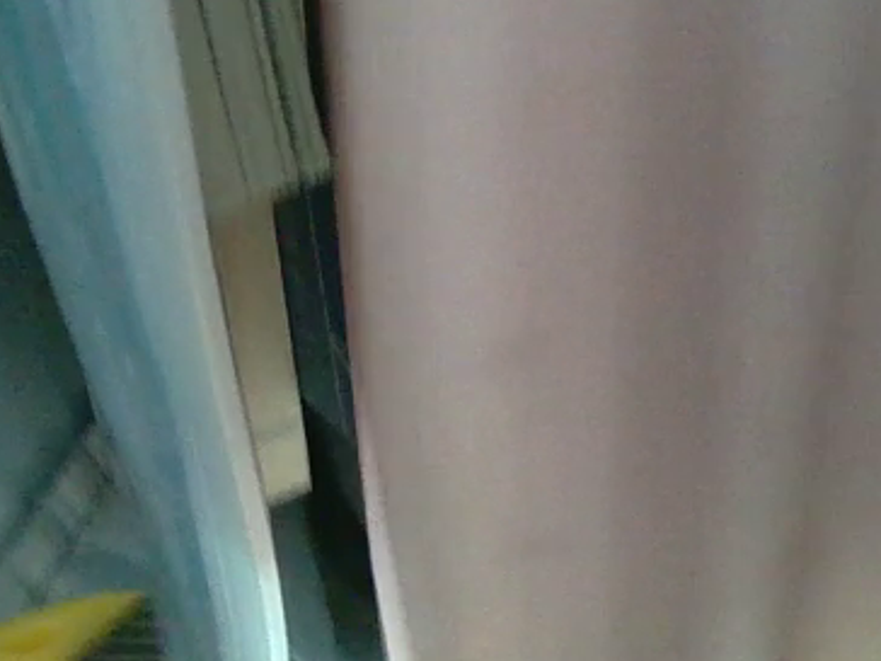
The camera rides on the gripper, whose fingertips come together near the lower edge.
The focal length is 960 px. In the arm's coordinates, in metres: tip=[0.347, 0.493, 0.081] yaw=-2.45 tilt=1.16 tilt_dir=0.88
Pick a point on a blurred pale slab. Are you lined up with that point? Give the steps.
Blurred pale slab: at (724, 294)
Going straight down, the gripper lands at: (461, 639)
Gap right in the image ≈ 0.008 m
Gap up in the image ≈ 0.043 m
Image right, in the arm's axes = (cos(yaw), sin(yaw)) = (cos(-2.45), sin(-2.45)) = (-0.770, -0.638)
Image up, in the arm's axes = (-sin(yaw), cos(yaw)) = (0.638, -0.770)
Move = gap right · image right + gap up · image up = 0.008 · (-0.770, -0.638) + 0.043 · (0.638, -0.770) = (0.021, -0.038) m
New position = tip + move = (0.347, 0.493) + (0.021, -0.038) = (0.368, 0.455) m
Distance to move = √(0.021² + (-0.038)²) = 0.043 m
Lined up (within 0.02 m)? 0.043 ≥ 0.02, so no
